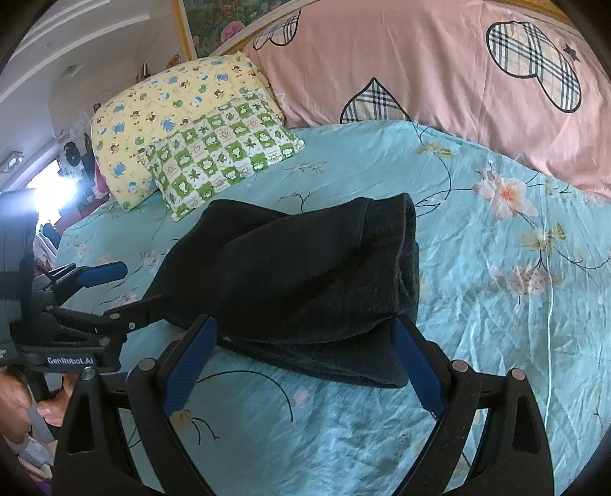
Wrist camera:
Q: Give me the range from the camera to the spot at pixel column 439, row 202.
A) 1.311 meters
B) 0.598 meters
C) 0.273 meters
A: C
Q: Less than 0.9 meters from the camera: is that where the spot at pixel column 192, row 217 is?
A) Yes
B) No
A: A
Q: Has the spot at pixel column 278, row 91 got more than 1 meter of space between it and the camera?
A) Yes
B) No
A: B
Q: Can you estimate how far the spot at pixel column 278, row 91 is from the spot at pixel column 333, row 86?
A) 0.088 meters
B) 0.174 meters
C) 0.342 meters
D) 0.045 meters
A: B
